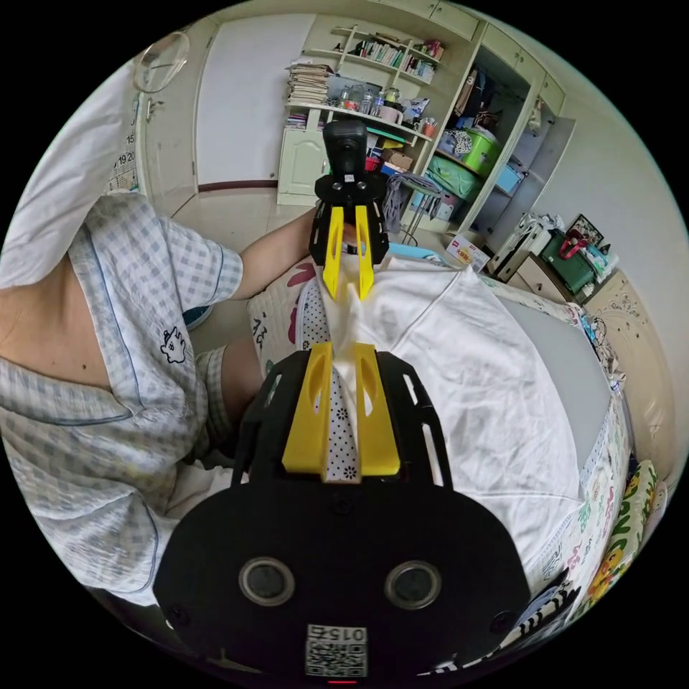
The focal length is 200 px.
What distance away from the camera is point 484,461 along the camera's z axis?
17.6 centimetres

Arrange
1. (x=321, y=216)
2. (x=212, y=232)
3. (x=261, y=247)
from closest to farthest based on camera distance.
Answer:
(x=321, y=216)
(x=261, y=247)
(x=212, y=232)

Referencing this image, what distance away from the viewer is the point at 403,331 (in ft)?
0.792

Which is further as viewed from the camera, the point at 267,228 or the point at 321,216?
the point at 267,228

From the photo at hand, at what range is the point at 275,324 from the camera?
0.956ft

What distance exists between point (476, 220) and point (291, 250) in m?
2.906

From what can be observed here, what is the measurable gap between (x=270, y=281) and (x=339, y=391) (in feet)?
0.784

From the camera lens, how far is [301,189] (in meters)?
1.471

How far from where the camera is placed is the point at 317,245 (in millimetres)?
207

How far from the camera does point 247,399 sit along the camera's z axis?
0.428 m

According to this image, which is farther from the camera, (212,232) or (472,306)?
(212,232)

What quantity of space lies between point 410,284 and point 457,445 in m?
0.225

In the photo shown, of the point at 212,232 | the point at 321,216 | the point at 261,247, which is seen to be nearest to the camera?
the point at 321,216

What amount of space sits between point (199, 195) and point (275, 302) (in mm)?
2652

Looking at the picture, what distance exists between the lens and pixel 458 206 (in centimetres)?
176.4

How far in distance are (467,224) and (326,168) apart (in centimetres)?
160.3

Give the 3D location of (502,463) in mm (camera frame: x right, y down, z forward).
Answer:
(190, 135, 178)

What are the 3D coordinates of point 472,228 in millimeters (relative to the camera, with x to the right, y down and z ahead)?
(1660, -1598, 2054)

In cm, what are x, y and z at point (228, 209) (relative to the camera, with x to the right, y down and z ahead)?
(-108.0, -131.1, 142.3)

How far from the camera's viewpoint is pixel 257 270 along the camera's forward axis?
300mm

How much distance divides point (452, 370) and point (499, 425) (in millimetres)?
95

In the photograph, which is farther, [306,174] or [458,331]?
[306,174]

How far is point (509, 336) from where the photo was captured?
28.5 centimetres
